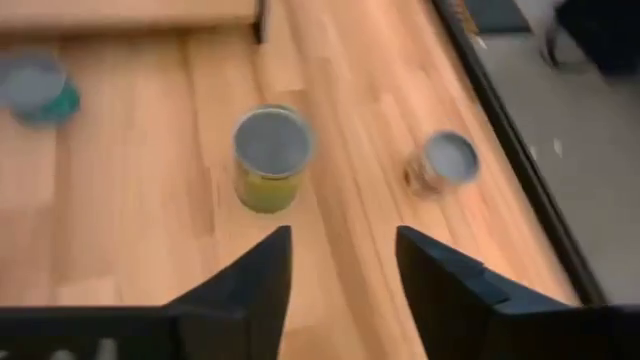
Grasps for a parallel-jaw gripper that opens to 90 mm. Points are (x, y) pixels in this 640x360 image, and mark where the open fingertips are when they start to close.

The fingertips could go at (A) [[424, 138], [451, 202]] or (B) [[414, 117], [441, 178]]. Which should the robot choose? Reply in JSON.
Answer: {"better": "A", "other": "finger_hits_object"}

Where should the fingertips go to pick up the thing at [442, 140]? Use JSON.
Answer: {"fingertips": [[413, 141], [462, 197]]}

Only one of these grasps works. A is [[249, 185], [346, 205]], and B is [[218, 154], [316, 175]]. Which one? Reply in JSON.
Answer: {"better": "B", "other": "finger_hits_object"}

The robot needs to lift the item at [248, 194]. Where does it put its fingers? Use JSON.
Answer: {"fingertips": [[221, 147], [317, 164]]}

